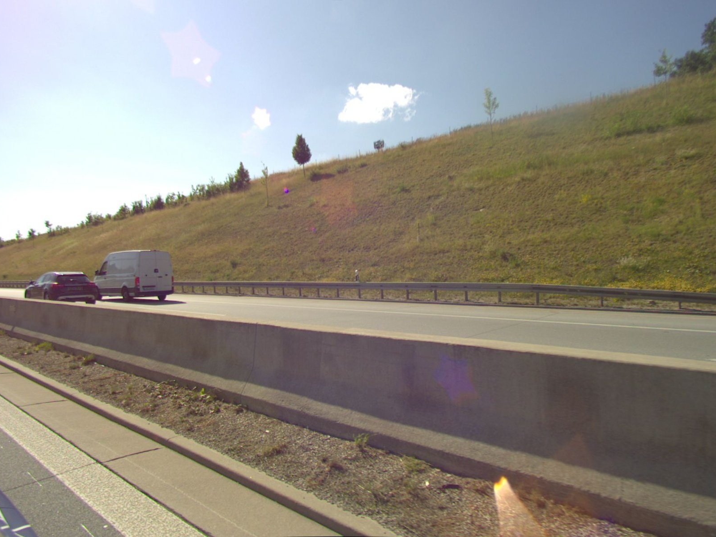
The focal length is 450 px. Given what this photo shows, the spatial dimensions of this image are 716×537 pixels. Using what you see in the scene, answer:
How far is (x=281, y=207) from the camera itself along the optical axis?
50.1 meters

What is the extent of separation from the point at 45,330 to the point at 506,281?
1610 cm

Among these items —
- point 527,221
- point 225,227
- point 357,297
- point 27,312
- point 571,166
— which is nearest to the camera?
point 27,312

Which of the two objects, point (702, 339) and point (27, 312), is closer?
point (702, 339)

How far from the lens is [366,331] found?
9860 millimetres

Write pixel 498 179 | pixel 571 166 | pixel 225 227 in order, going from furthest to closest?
pixel 225 227 → pixel 498 179 → pixel 571 166

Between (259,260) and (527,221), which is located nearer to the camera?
(527,221)

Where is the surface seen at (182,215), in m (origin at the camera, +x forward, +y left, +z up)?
(69.46, 27.82, 8.20)

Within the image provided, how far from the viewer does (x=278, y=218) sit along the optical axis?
44.9m

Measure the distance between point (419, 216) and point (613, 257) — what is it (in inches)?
570

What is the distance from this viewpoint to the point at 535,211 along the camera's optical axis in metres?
24.5

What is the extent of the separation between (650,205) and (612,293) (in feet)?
30.7

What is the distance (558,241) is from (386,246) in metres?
9.88

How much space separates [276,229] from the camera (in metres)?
40.9

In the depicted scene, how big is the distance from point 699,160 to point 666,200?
224 inches

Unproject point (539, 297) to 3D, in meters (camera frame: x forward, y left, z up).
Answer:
(16.78, -6.70, -1.05)

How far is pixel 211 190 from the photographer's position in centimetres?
7623

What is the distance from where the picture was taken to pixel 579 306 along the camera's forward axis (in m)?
14.8

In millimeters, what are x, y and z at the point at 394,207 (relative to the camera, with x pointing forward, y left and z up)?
(34430, -2759, 4529)

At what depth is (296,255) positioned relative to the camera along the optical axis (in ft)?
104

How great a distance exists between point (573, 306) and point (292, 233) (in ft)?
86.3

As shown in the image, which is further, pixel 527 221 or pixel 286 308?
pixel 527 221

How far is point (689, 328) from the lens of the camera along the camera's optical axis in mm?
9641
